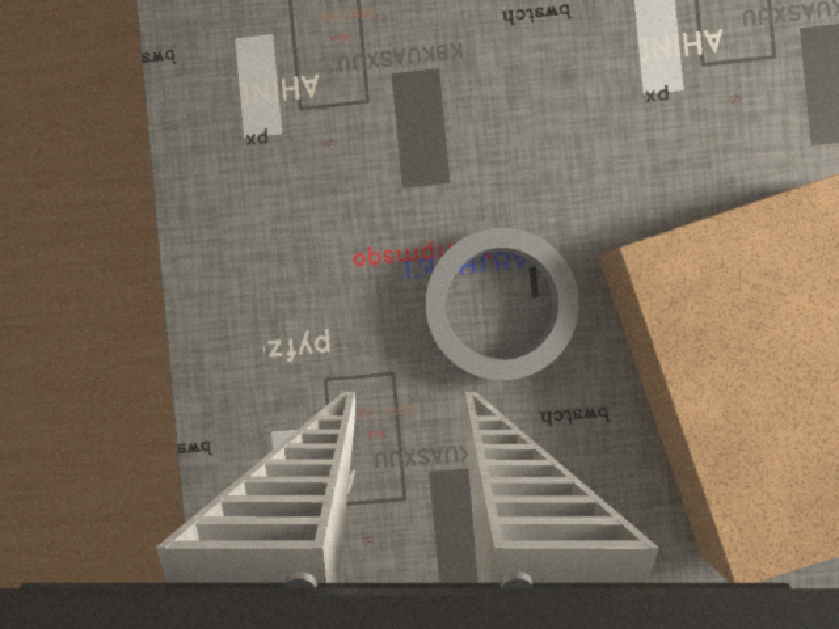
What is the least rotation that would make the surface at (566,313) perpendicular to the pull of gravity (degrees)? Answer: 0
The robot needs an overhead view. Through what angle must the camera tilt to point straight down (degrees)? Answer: 3
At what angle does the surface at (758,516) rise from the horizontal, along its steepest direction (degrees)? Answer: 0
